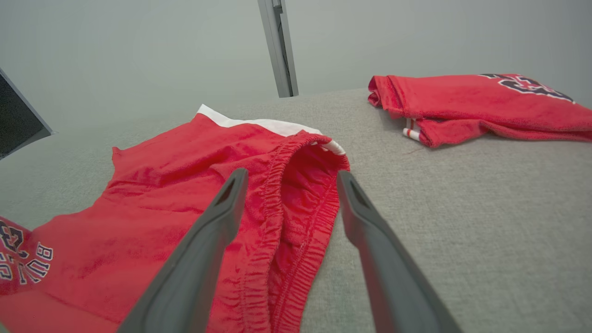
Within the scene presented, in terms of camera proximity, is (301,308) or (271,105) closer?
(301,308)

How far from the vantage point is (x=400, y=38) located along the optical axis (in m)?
0.588

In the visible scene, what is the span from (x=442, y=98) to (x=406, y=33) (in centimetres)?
44.7

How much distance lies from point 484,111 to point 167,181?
0.330m

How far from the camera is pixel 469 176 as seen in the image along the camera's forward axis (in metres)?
0.193

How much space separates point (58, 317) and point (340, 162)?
0.233 metres

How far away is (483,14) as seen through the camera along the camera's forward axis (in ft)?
1.748

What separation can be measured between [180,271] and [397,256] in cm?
6.1

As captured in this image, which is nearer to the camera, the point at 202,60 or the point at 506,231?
the point at 506,231

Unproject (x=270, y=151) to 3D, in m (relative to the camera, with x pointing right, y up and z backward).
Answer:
(-0.023, 0.012, -0.218)

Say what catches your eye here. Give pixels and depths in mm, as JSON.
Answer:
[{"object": "waistband", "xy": [300, 199], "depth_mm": 183}, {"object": "folded garment", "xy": [471, 104], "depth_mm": 233}]

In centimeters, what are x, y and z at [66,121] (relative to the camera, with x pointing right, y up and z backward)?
(-89.2, 16.4, -85.2)

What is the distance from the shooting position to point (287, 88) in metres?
0.706

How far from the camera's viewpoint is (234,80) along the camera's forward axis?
0.696m

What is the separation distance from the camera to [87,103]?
793 mm

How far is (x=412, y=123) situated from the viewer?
0.798 ft

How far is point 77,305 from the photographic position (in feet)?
0.494

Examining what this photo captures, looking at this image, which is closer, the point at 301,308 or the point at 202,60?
the point at 301,308
